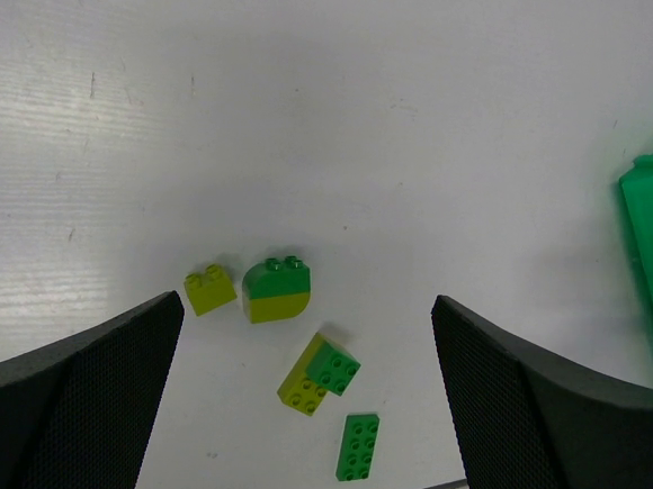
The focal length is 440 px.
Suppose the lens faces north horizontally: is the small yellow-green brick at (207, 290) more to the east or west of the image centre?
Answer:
west
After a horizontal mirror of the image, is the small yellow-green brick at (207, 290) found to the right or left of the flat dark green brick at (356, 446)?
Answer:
right
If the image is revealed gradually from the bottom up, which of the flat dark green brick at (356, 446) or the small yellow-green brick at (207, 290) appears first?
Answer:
the flat dark green brick
